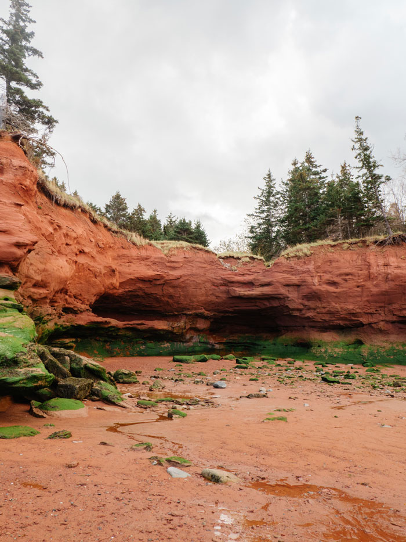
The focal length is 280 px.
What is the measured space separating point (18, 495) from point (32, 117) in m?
26.6

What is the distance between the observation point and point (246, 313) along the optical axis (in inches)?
800

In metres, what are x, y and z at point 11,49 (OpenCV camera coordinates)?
(-14.60, -16.88, 21.30)

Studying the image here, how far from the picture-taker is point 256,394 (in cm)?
840

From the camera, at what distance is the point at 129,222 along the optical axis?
115 feet

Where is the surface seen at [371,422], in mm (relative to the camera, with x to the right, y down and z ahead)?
(3431, 3082, 5676)

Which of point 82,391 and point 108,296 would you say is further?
point 108,296

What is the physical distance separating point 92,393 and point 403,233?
20.8m

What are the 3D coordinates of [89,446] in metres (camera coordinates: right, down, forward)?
(-1.57, 2.42, 3.85)

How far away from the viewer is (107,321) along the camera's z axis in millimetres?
16453

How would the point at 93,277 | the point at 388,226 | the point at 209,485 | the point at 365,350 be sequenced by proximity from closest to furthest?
the point at 209,485, the point at 93,277, the point at 365,350, the point at 388,226

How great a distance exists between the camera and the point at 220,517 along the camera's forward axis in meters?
2.40

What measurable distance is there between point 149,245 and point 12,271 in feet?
31.3

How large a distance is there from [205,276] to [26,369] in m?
14.6

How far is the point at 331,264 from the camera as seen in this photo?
1920cm

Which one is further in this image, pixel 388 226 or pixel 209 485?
pixel 388 226

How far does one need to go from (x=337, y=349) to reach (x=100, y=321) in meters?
15.4

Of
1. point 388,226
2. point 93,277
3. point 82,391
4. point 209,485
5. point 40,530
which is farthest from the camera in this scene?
point 388,226

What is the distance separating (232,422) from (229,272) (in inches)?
556

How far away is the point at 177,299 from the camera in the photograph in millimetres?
18719

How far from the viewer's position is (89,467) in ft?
10.3

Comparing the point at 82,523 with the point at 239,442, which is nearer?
the point at 82,523

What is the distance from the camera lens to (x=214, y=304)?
19.6 meters
